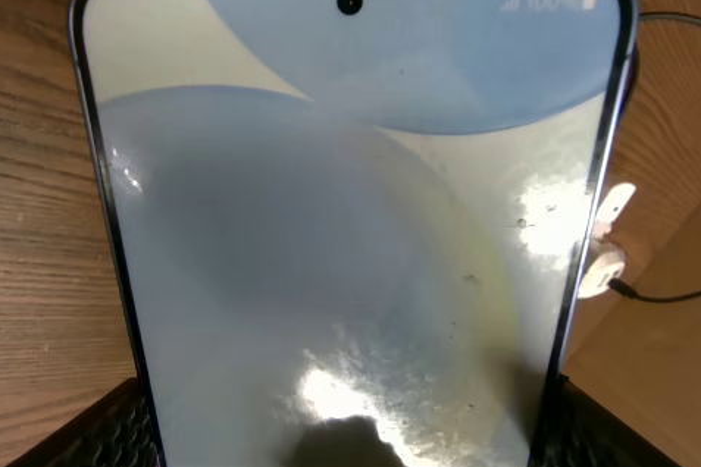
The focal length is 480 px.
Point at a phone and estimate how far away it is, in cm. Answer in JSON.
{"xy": [350, 121], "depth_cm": 6.7}
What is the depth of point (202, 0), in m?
0.062
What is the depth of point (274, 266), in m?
0.077
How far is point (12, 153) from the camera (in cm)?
15.9
